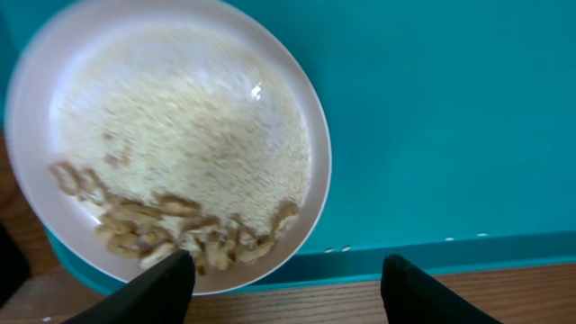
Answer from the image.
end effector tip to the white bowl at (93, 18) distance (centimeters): 15.5
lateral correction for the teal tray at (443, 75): right
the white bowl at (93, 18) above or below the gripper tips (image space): above
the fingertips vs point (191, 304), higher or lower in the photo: higher
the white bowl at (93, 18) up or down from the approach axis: up
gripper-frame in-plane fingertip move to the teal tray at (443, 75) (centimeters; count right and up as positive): 8.9, 4.4
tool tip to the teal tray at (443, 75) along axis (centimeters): 10.2
